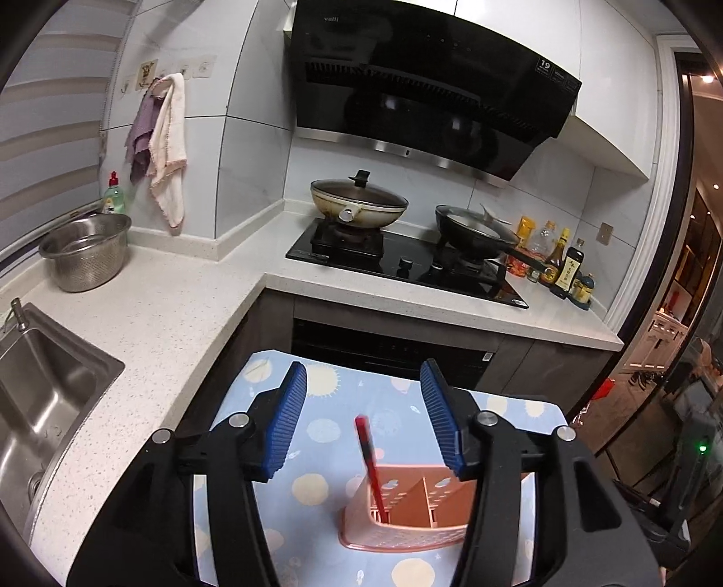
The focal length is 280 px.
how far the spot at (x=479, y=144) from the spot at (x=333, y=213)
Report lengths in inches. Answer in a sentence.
The Euclidean distance from the spot at (x=479, y=144) to the spot at (x=333, y=213) measures 24.3 inches.
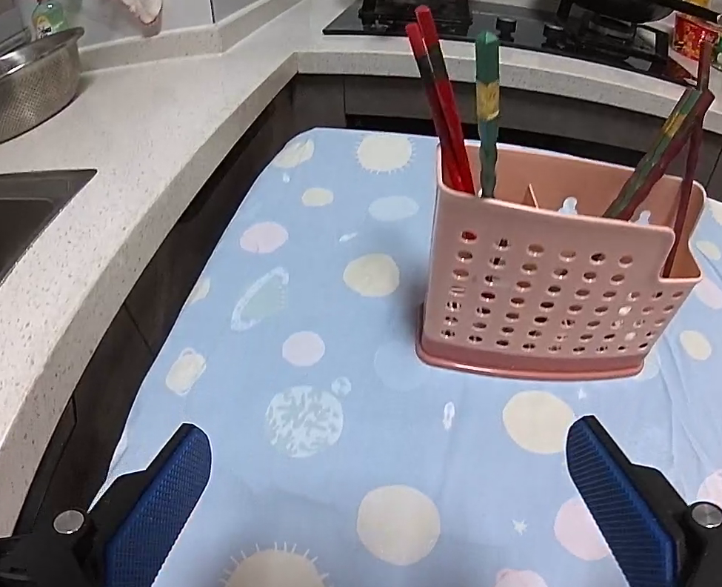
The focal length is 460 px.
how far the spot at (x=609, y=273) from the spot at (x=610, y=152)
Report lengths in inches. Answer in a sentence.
The Euclidean distance from the spot at (x=609, y=273) to the spot at (x=610, y=152) measures 23.6 inches.
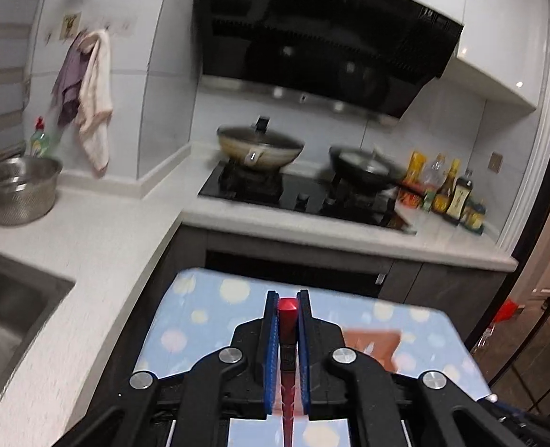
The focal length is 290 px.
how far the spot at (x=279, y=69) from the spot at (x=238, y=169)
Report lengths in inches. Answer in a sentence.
The Euclidean distance from the spot at (x=279, y=69) to the spot at (x=238, y=169) measures 17.4 inches.
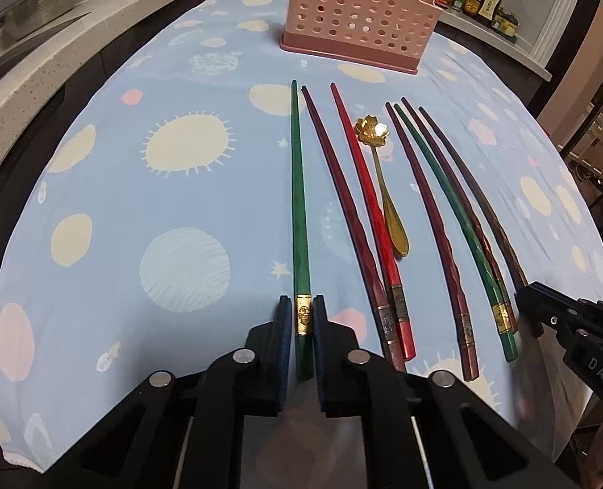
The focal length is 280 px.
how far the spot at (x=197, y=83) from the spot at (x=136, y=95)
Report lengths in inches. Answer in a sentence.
The Euclidean distance from the spot at (x=197, y=83) to the spot at (x=136, y=95) measures 2.4 inches.
